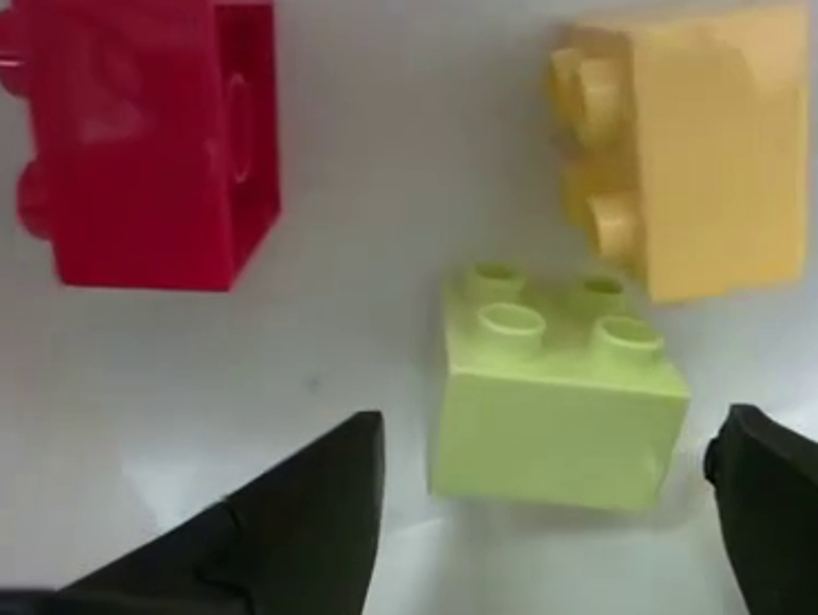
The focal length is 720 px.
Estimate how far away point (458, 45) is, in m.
0.105
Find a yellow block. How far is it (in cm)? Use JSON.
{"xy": [679, 80], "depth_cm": 7.5}
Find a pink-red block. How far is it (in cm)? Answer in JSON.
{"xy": [133, 63], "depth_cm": 7.6}
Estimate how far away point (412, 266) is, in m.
0.118
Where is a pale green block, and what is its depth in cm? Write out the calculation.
Position in the image: (567, 397)
Edge pixels: (448, 377), (688, 398)
Size in pixels = sqrt((688 - 448)**2 + (398 - 377)**2) = 241 px
Actual size ~ 3.2 cm
Depth = focal length * actual size / size in pixels = 720 * 3.2 / 241 = 9.6 cm
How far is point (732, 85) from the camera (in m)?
0.075
